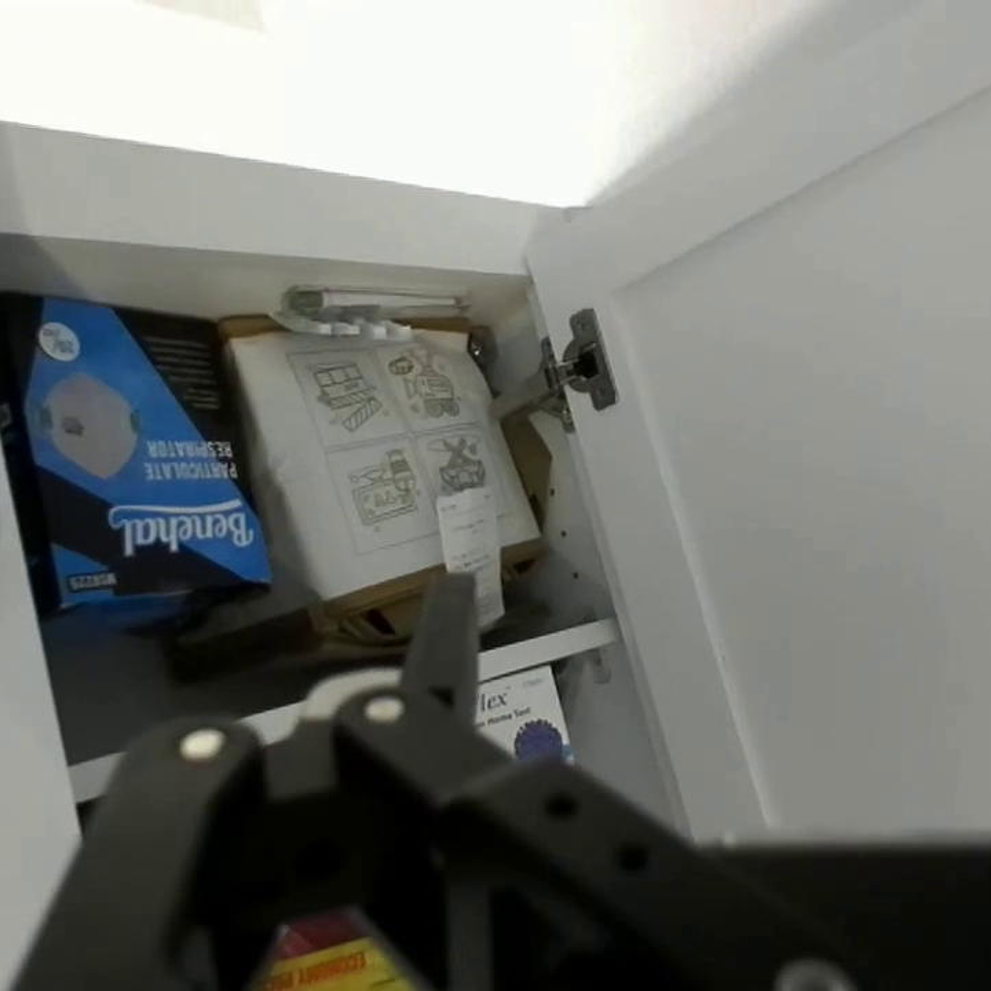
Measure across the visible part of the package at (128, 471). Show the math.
Real size ≈ 17.2 cm
Edge pixels: (95, 304), (156, 606)
Size in the image = sqrt((156 - 95)^2 + (606 - 304)^2) = 308 px
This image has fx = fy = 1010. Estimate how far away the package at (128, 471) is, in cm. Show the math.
Depth = focal length * real size / size in the image = 1010 * 17.2 / 308 = 56.4 cm
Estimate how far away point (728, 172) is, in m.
0.580
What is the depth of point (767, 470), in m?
0.578
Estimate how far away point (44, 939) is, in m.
0.082
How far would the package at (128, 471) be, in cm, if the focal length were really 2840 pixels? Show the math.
Depth = focal length * real size / size in the image = 2840 * 17.2 / 308 = 158.6 cm
